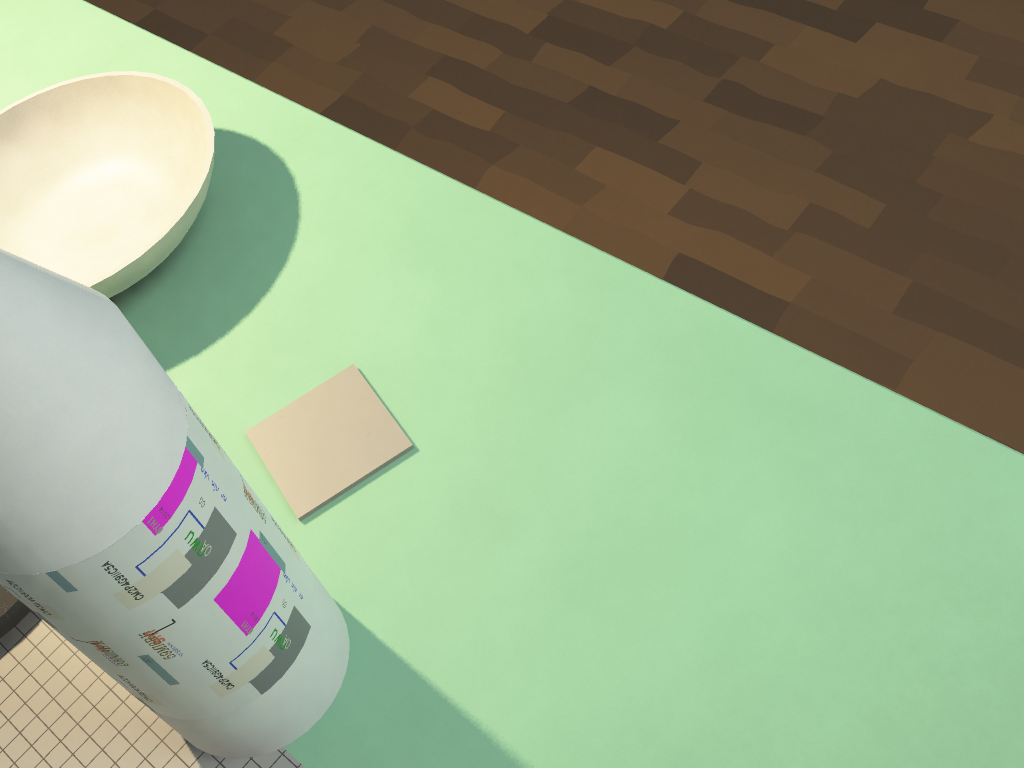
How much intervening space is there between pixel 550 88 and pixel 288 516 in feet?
4.103

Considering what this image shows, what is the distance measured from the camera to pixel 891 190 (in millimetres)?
1438

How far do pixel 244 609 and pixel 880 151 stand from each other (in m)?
1.253

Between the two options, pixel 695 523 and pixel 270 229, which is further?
pixel 270 229

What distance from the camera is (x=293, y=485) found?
52.4 centimetres

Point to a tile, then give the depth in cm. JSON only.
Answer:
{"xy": [328, 441], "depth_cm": 53.4}

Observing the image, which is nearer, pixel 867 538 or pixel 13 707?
pixel 867 538

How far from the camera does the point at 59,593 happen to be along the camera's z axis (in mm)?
350

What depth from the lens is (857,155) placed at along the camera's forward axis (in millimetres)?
1481

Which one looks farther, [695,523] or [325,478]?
[325,478]

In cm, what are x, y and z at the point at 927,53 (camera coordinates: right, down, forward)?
(52.7, -41.9, 155.8)

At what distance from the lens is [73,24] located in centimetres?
77.7

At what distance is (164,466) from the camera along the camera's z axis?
345 mm

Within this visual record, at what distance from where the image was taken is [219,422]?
558 mm

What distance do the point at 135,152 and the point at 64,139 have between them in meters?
0.041

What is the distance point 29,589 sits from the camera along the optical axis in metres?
0.349

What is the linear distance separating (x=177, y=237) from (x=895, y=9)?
1.295 metres

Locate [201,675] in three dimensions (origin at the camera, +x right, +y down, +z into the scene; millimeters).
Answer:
(-102, 95, 402)
